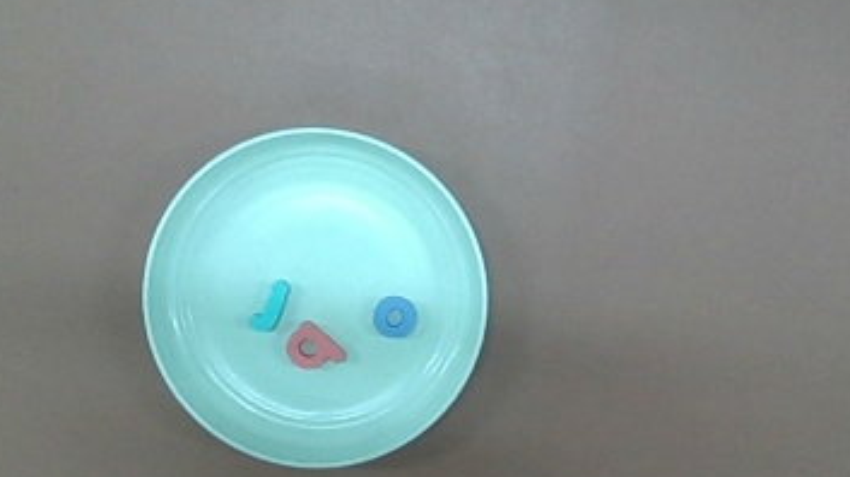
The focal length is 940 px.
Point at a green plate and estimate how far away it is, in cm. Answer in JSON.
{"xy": [323, 213], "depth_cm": 55.7}
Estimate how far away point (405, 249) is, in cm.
55.9
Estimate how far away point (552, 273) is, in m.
0.56
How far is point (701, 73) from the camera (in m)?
0.55
